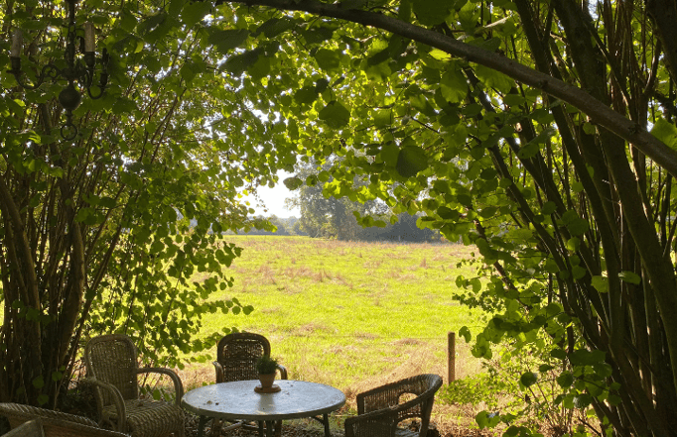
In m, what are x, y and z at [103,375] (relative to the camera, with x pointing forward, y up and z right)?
(3.53, -1.04, -1.56)

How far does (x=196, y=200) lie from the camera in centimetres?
319

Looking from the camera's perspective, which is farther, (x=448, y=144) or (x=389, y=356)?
(x=389, y=356)

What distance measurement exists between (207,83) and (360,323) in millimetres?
9344

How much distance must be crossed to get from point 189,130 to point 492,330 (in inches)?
103

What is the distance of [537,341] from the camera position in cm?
160

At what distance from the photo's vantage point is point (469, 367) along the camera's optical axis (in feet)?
24.9

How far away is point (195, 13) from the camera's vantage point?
38.8 inches

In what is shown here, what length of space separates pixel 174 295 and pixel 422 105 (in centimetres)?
280

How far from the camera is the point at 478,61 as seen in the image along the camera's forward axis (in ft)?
2.83

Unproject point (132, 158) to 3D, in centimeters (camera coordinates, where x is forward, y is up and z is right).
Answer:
(350, 40, -136)

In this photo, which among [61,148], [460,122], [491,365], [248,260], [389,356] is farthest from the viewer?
[248,260]

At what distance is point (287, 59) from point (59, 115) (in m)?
1.63

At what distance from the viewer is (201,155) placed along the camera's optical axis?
407 centimetres

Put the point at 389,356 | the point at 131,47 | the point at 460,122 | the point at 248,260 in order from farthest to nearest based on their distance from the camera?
the point at 248,260
the point at 389,356
the point at 131,47
the point at 460,122

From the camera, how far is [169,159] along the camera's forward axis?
3.33m

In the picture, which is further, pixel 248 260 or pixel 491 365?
pixel 248 260

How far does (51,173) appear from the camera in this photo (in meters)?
2.78

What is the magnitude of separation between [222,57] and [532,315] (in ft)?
8.08

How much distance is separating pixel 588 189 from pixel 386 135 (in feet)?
1.78

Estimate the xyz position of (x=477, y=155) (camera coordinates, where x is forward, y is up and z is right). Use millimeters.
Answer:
(1351, 160, 350)

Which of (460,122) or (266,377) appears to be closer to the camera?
(460,122)

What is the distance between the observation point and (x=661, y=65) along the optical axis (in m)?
2.00
